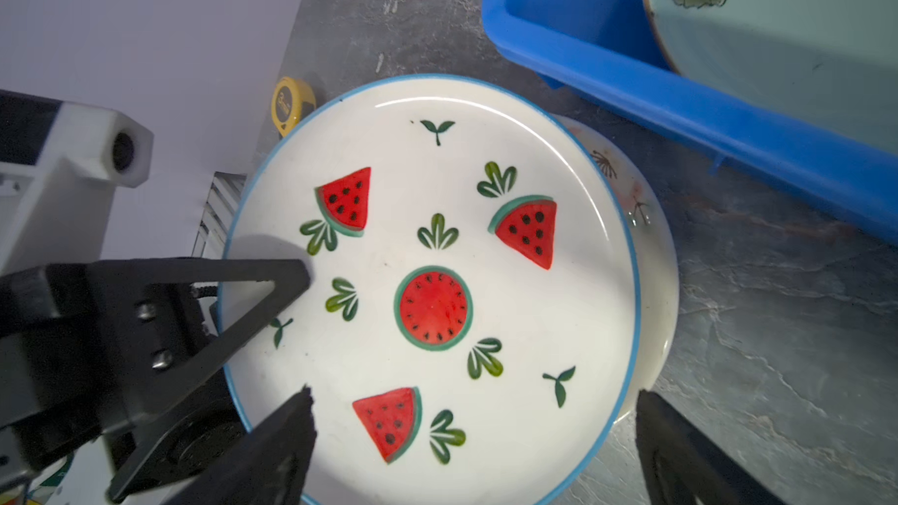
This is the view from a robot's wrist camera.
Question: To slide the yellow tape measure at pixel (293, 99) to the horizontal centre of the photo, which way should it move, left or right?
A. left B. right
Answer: B. right

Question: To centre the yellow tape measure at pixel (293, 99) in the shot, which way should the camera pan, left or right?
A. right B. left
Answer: B. left

